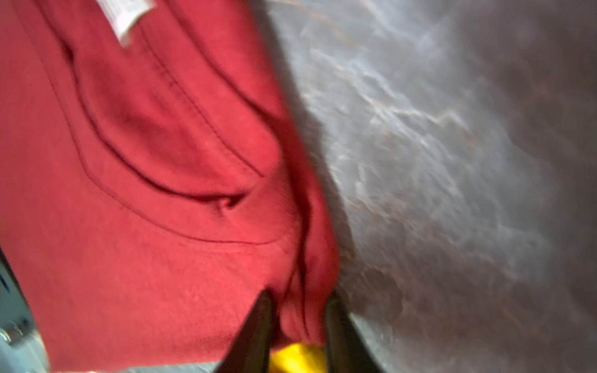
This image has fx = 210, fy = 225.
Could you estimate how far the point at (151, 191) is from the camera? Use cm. about 9.3 cm
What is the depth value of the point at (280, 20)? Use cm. about 8.4 cm
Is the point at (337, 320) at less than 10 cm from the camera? yep
